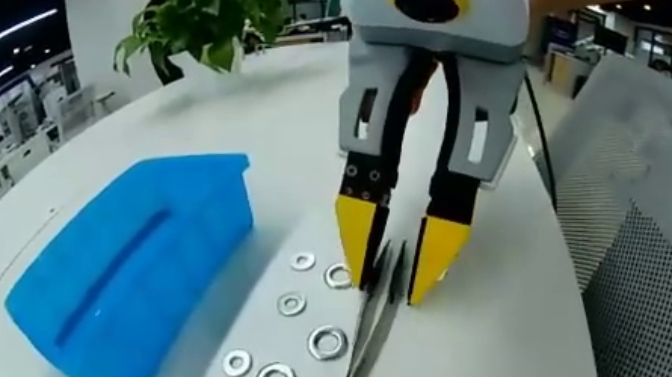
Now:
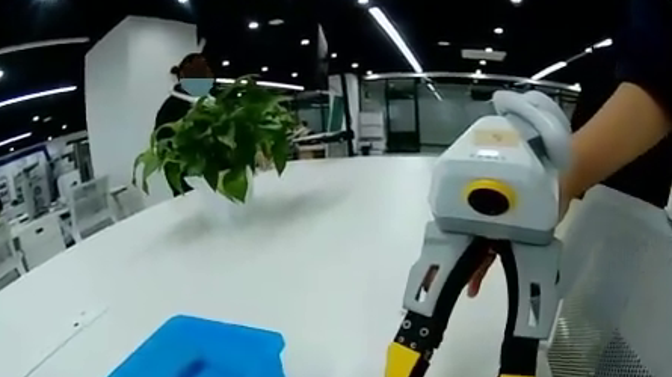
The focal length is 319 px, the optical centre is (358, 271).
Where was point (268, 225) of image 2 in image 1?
[255, 93]
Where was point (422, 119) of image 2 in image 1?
hidden
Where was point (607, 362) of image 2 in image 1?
[624, 238]
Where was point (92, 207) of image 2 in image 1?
[79, 117]
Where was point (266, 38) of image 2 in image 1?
out of view
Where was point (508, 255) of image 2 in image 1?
moved
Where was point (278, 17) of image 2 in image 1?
out of view
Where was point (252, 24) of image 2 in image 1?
out of view
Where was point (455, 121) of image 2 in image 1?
hidden
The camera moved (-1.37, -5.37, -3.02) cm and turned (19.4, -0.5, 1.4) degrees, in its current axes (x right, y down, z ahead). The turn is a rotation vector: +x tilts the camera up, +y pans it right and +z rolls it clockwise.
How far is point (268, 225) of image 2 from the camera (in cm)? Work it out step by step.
Match in image 1: (255, 93)
Lens distortion: too large to triangulate
Depth by eye ≈ 67.4 cm
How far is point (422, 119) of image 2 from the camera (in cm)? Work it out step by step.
Match in image 1: hidden, so can't triangulate
Depth by eye ≈ 534.8 cm
